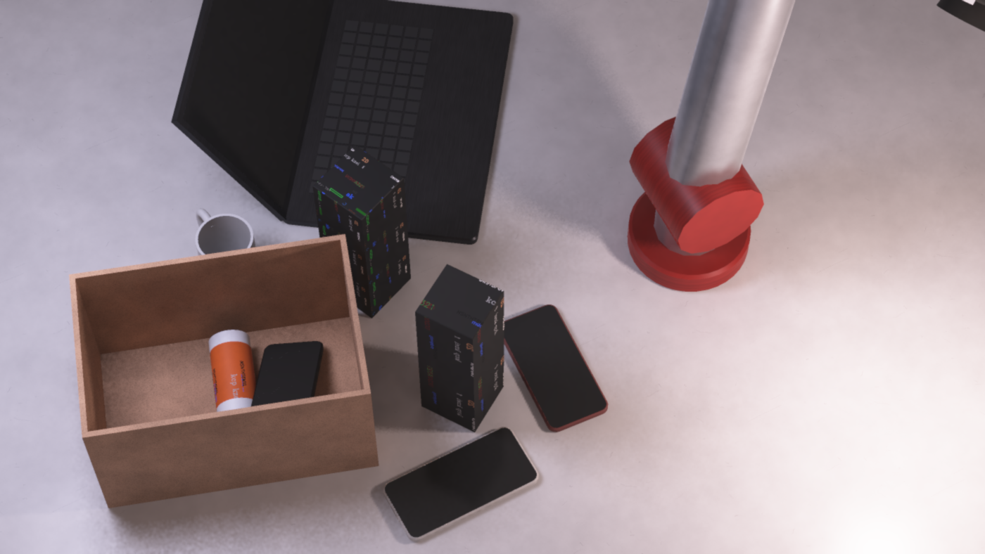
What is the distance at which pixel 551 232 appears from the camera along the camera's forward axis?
8.192ft

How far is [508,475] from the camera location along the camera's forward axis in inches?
91.40

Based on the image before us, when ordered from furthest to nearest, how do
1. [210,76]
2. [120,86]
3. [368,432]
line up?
[120,86]
[210,76]
[368,432]

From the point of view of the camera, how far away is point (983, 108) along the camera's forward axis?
2589 millimetres

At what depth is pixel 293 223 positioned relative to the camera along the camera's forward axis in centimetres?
249.9

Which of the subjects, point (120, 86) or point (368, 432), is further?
point (120, 86)

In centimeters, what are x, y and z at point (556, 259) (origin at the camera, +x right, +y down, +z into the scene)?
(7.6, -2.1, 247.7)

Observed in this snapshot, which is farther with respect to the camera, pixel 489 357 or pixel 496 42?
pixel 496 42

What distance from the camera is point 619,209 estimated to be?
8.247 feet

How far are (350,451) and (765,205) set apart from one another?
596 mm

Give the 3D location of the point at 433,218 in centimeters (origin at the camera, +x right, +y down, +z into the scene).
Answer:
(-7.0, -7.0, 249.3)

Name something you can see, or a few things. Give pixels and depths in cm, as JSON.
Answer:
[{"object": "box", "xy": [461, 347], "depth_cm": 220.6}]

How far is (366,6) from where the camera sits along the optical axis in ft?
8.73

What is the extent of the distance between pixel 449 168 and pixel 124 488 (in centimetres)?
55.9

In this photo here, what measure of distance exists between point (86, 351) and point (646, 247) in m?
0.65

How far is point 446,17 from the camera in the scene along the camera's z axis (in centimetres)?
265.0

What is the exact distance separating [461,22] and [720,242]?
480mm

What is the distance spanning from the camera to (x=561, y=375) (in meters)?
2.39
